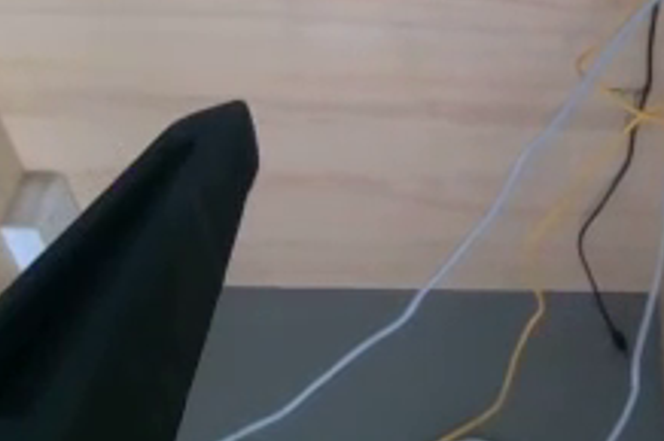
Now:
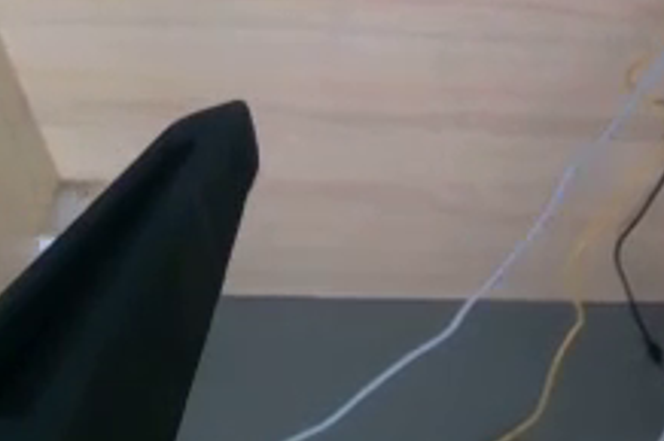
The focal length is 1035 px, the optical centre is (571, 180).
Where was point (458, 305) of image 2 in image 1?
[411, 295]
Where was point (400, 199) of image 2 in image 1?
[363, 188]
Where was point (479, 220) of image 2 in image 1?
[442, 210]
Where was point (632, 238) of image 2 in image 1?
[594, 228]
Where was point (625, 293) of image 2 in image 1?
[589, 283]
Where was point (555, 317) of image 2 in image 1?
[516, 307]
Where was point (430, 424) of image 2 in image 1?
[393, 413]
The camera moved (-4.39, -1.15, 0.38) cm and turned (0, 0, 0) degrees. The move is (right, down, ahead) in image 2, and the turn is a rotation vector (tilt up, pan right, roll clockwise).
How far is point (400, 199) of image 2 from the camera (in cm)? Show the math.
Same point in image 1: (363, 188)
Lens distortion: small
Corrected for the turn = (363, 188) rotated by (0, 0, 0) degrees = (363, 188)
Shift in x = 363 - 400 = -37 px
Pixels from centre = 363 - 571 = -208 px
Depth = (focal length * move right - pixels from centre * move ahead) / shift = (1035 * (-4.39) - (-208) * 0.38) / (-37) = (-4543.65 - (-79.04)) / (-37) = -4464.61 / (-37) = 120.7 cm
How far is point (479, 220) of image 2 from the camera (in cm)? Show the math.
Same point in image 1: (442, 210)
Lens distortion: small
Corrected for the turn = (442, 210) rotated by (0, 0, 0) degrees = (442, 210)
Shift in x = 442 - 479 = -37 px
Pixels from centre = 442 - 571 = -129 px
Depth = (focal length * move right - pixels from centre * move ahead) / shift = (1035 * (-4.39) - (-129) * 0.38) / (-37) = (-4543.65 - (-49.02)) / (-37) = -4494.63 / (-37) = 121.5 cm
